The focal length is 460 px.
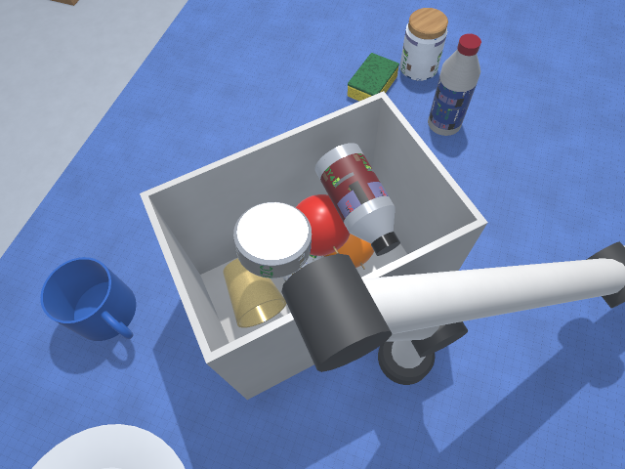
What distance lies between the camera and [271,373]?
1.804 feet

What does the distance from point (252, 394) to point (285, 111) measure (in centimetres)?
48.4

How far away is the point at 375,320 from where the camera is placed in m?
0.282

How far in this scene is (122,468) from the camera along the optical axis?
567mm

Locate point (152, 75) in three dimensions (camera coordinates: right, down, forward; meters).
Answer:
(-0.303, -0.301, 0.880)

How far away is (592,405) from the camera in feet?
1.912

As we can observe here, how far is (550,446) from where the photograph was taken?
1.850ft

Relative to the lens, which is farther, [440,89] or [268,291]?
[440,89]

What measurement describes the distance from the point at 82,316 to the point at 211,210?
267 millimetres

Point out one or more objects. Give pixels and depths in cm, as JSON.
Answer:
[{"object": "cup", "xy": [251, 295], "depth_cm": 59.2}, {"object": "can", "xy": [272, 239], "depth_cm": 49.5}, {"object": "bottle", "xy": [455, 87], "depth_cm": 69.2}, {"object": "mug", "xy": [84, 294], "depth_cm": 67.5}]

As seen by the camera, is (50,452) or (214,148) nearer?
(50,452)

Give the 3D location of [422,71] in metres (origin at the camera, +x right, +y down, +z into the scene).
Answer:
(0.194, -0.288, 0.821)

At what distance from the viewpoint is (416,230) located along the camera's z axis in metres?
0.615

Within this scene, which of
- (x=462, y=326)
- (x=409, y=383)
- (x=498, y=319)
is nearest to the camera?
(x=462, y=326)

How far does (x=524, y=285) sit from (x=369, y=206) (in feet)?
0.569

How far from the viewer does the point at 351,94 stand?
0.825 meters

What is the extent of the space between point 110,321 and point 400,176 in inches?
16.05

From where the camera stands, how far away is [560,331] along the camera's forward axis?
62.7 cm
